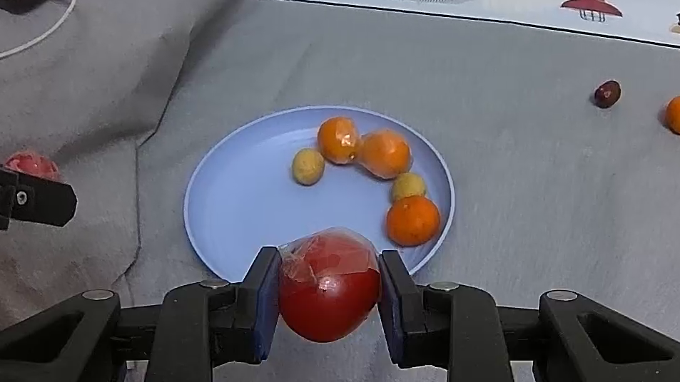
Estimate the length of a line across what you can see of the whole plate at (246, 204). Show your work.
Real size ≈ 20.2 cm
Edges: (184, 198), (453, 186)
Size in pixels = √((453 - 184)² + (198 - 186)²) = 269 px
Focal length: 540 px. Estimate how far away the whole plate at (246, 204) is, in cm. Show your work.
Distance from the camera = focal length · real size / size in pixels = 540 · 20.2 / 269 = 40.6 cm
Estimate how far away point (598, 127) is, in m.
0.452
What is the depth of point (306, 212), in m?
0.407
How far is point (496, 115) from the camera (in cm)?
48.1
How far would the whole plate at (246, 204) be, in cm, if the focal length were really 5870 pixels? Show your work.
Distance from the camera = focal length · real size / size in pixels = 5870 · 20.2 / 269 = 440.8 cm
